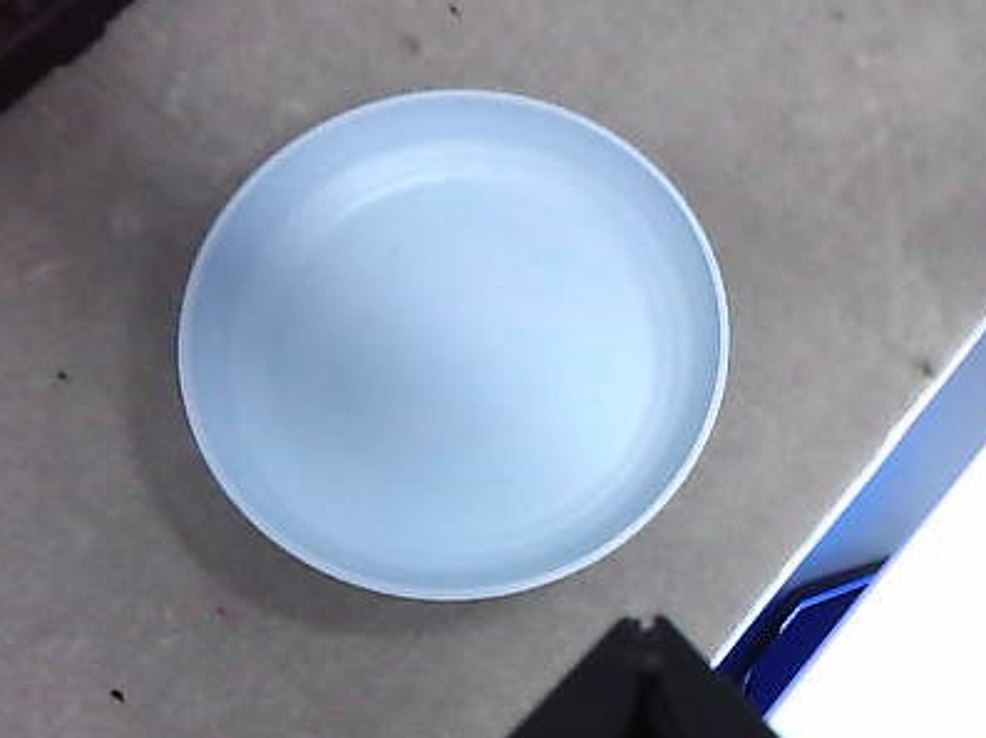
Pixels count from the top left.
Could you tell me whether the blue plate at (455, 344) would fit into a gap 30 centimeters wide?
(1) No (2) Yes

2

